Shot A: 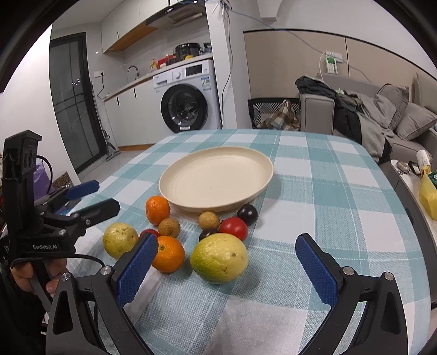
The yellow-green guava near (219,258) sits 5 in from the camera.
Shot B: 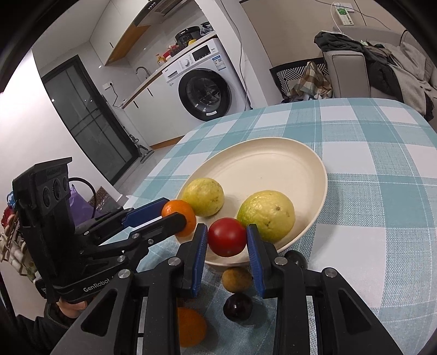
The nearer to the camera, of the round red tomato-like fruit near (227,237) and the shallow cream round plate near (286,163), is the round red tomato-like fruit.
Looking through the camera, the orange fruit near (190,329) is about 4 in away.
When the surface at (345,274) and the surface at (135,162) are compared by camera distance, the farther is the surface at (135,162).
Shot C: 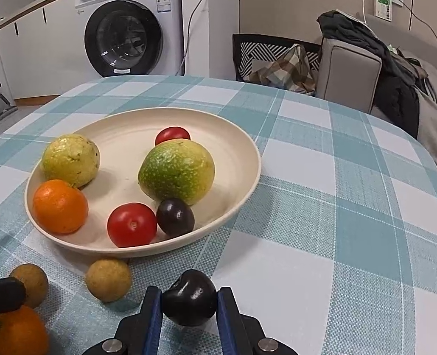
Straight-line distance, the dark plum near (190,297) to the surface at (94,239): 4 in.
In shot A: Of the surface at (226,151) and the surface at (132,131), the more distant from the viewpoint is the surface at (132,131).
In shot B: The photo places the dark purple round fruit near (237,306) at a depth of 4 in.
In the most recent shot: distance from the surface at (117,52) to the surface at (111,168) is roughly 53 in
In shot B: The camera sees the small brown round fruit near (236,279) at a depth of 5 in.
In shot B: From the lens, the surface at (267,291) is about 3 in away.
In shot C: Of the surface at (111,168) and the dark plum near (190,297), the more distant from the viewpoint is the surface at (111,168).
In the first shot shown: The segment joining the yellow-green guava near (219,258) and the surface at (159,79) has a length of 62 in.
